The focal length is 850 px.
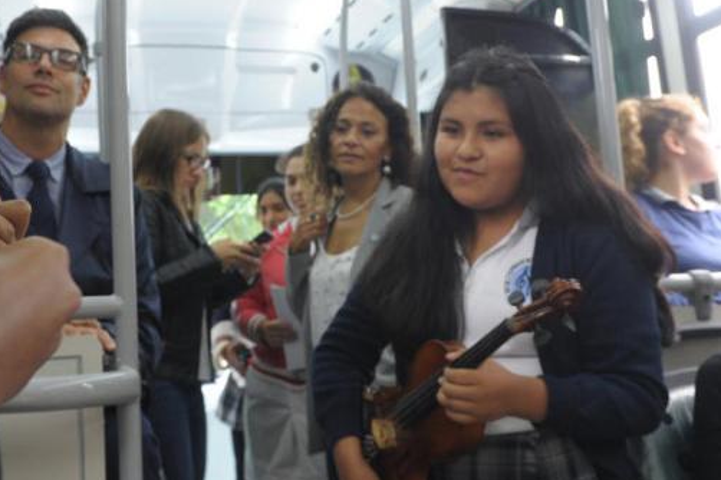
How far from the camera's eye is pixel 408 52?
2998mm

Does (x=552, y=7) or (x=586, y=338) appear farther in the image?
(x=552, y=7)

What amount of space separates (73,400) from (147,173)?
6.00ft

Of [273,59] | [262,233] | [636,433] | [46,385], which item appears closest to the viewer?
[46,385]

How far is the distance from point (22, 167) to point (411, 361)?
105 centimetres

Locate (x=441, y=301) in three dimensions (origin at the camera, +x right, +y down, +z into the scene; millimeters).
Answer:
(158, 118, 1718)

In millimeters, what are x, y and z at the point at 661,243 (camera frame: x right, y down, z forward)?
(584, 3, 1715)

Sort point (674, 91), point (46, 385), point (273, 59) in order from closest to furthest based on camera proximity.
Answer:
point (46, 385) → point (674, 91) → point (273, 59)

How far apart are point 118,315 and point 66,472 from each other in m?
0.24

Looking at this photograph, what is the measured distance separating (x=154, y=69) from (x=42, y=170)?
12.6 ft

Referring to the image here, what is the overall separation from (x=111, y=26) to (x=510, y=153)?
0.84 meters

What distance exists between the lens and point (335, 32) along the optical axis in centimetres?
597

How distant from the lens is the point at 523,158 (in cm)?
180

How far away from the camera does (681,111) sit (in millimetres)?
3181

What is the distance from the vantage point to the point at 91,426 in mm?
1276

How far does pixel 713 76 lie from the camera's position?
4804 mm

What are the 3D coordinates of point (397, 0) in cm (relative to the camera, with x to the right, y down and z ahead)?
(24, -158, 553)

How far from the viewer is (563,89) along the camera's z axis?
279 cm

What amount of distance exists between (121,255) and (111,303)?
112 millimetres

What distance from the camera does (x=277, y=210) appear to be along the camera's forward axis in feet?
15.5

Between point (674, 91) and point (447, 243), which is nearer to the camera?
point (447, 243)

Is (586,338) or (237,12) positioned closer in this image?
(586,338)

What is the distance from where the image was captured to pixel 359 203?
109 inches
